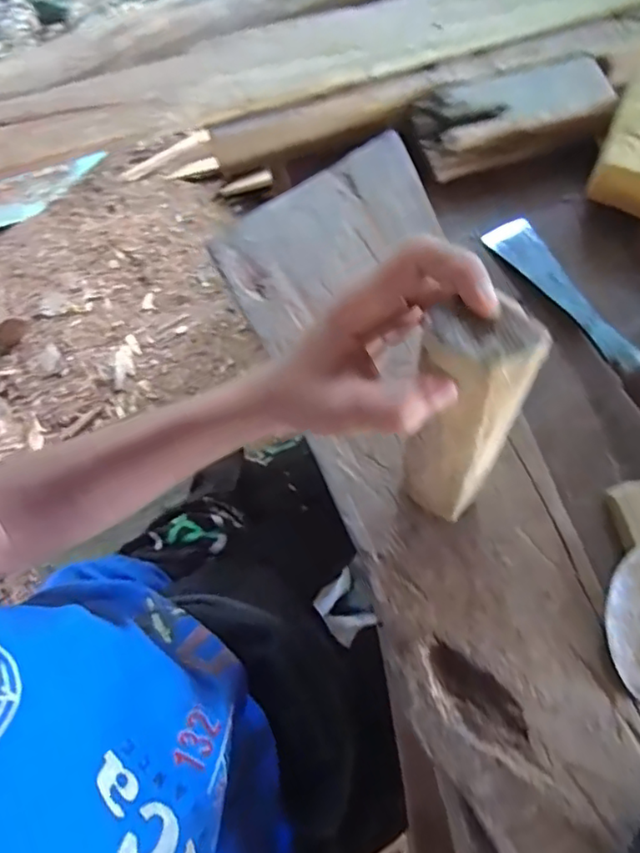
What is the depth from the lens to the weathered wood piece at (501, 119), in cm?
45.6
